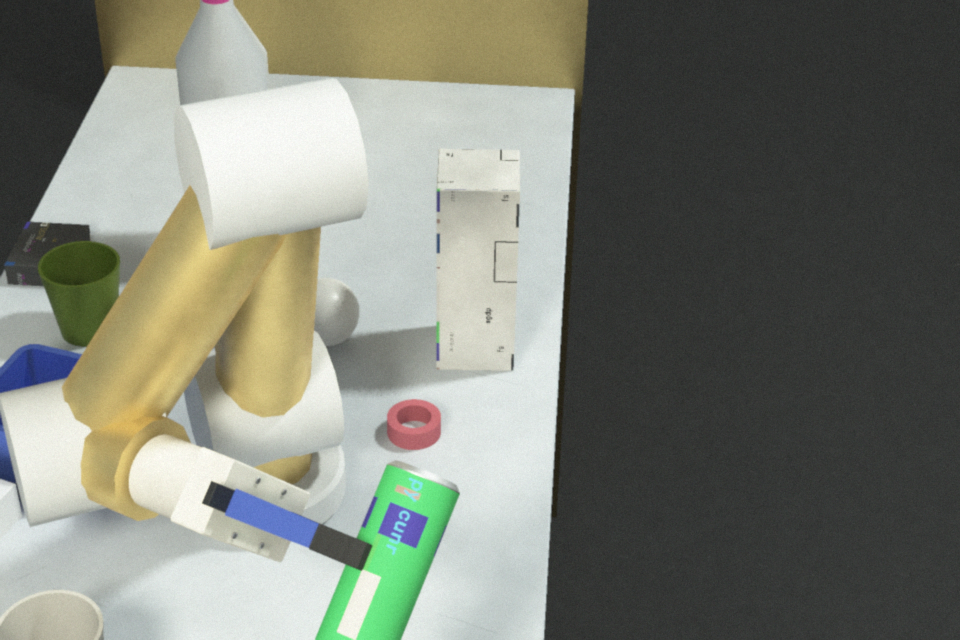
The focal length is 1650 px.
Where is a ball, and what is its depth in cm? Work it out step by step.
Position in the image: (335, 311)
Edge pixels: (335, 344), (339, 281)
Size in pixels = sqrt((339 - 335)^2 + (344 - 281)^2) = 63 px
Real size ≈ 6.0 cm
Depth = focal length * real size / size in pixels = 1650 * 6.0 / 63 = 157.1 cm
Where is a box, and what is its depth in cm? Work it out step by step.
Position in the image: (476, 258)
Edge pixels: (475, 369), (479, 149)
Size in pixels = sqrt((479 - 475)^2 + (369 - 149)^2) = 220 px
Real size ≈ 21.5 cm
Depth = focal length * real size / size in pixels = 1650 * 21.5 / 220 = 161.2 cm
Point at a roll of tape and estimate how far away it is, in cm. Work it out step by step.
Position in the image: (414, 435)
Edge pixels: (387, 424), (440, 424)
Size in pixels = 440 - 387 = 53 px
Real size ≈ 4.8 cm
Depth = focal length * real size / size in pixels = 1650 * 4.8 / 53 = 149.4 cm
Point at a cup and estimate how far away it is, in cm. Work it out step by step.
Position in the image: (75, 299)
Edge pixels: (50, 304), (119, 278)
Size in pixels = sqrt((119 - 50)^2 + (304 - 278)^2) = 74 px
Real size ≈ 7.0 cm
Depth = focal length * real size / size in pixels = 1650 * 7.0 / 74 = 156.1 cm
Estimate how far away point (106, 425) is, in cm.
120.1
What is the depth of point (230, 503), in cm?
112.0
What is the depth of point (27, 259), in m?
1.681
